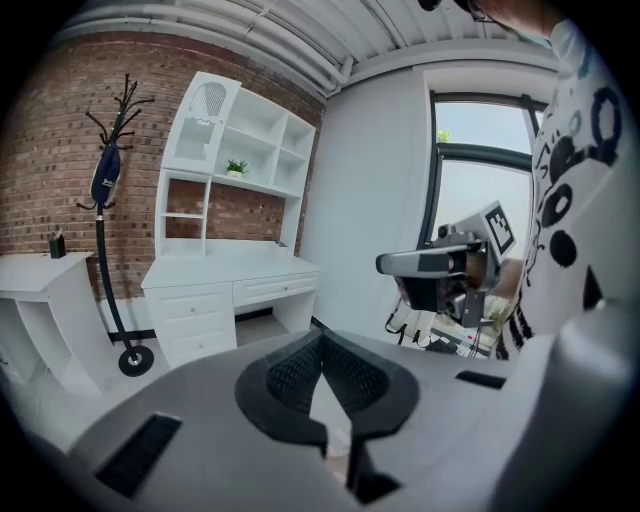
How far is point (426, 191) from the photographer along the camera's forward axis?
985 millimetres

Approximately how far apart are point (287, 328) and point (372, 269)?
1.058m

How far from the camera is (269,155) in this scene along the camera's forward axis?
1.023 m

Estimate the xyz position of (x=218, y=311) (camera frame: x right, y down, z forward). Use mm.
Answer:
(-498, 280, 644)

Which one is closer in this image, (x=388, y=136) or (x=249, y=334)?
(x=388, y=136)

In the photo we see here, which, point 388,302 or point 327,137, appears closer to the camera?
point 388,302

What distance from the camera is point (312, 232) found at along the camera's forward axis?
1633mm

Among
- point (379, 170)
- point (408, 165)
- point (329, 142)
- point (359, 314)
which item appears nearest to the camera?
point (408, 165)

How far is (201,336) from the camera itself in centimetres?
59.9

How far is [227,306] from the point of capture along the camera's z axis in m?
0.674

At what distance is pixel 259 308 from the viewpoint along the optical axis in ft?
5.155

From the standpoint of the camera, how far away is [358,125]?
1.171 m

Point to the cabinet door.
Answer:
(205, 107)

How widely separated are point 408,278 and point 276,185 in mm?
1379

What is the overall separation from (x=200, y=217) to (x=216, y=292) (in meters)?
0.486

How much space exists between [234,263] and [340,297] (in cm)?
95.1

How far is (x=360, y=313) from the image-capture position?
122.6 centimetres

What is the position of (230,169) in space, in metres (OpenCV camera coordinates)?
(-0.643, -0.622, 0.921)
